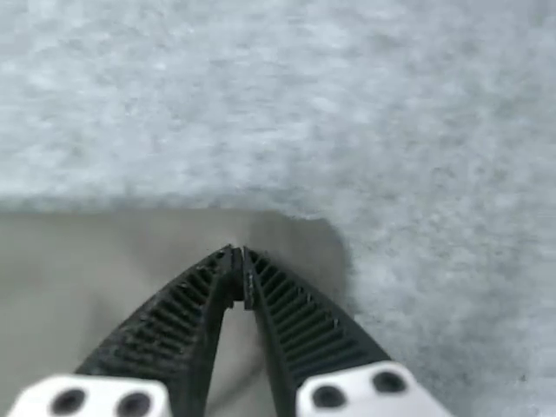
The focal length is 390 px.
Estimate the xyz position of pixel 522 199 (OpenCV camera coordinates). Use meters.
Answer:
(0.094, -0.002, 0.148)

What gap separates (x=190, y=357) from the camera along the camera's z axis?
0.284ft

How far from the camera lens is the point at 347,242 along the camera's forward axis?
0.151 m

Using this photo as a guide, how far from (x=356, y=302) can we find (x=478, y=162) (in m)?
0.070

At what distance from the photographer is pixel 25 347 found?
155mm

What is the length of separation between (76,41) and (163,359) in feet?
0.379

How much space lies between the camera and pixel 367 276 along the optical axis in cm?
15.3

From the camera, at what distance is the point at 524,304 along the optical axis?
155 millimetres

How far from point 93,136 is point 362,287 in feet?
0.382

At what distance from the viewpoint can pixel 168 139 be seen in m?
0.145

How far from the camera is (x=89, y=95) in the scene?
0.143 metres

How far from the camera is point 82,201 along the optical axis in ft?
0.490

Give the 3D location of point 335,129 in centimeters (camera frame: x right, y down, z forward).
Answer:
(2.3, -2.7, 14.4)

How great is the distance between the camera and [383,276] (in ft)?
0.503

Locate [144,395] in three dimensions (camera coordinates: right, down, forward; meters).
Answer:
(-0.023, 0.035, 0.073)

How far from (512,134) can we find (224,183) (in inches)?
4.23

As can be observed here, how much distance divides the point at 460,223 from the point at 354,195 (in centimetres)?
4.2
